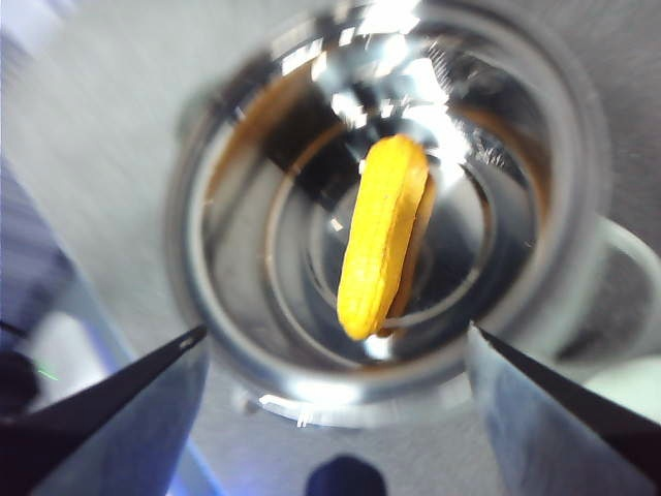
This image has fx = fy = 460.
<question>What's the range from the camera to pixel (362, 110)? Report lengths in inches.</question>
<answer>12.4 inches</answer>
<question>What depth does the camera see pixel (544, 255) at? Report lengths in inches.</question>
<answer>7.8 inches</answer>
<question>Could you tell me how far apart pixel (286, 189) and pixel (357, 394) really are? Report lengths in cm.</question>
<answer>17.5 centimetres</answer>
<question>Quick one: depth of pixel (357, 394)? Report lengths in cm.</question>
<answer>20.5 centimetres</answer>
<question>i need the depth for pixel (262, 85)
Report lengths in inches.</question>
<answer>11.5 inches</answer>
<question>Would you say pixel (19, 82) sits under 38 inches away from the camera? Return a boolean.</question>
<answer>true</answer>
